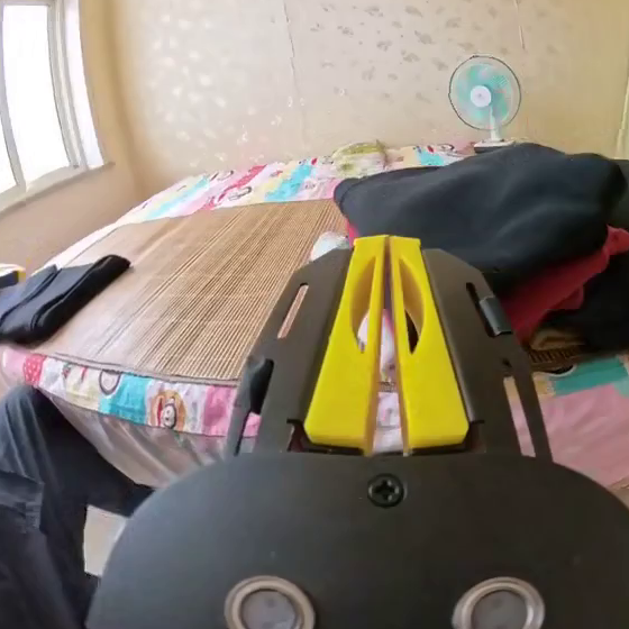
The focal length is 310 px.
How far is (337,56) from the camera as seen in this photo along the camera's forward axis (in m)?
1.362

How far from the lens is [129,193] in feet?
6.560

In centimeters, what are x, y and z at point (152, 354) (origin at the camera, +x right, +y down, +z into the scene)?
(-29.9, 8.1, 55.8)

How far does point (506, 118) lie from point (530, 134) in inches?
16.69

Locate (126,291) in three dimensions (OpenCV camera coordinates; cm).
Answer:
(-51.6, -4.0, 80.3)

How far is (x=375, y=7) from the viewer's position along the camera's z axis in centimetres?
113.9

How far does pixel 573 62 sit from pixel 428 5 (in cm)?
95.4

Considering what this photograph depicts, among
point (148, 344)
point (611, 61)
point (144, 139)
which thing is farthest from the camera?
point (144, 139)

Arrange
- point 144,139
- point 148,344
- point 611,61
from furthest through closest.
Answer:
1. point 144,139
2. point 611,61
3. point 148,344

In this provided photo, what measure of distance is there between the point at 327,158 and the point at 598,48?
186.8cm

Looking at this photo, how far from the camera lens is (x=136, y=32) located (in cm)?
144.2

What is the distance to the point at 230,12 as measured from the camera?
129.6 centimetres

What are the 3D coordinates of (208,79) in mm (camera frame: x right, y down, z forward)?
(-745, -1386, 1575)

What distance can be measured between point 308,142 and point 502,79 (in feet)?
3.797

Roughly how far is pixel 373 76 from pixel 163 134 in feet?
4.799

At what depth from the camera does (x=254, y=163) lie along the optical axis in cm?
185.3

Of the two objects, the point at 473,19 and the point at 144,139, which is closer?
the point at 473,19

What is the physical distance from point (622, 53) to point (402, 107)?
1.555 metres

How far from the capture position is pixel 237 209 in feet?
3.876

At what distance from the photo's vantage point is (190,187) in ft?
5.750

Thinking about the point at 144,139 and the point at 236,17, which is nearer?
the point at 236,17

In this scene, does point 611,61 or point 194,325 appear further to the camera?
point 611,61

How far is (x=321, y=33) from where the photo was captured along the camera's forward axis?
1.293 meters
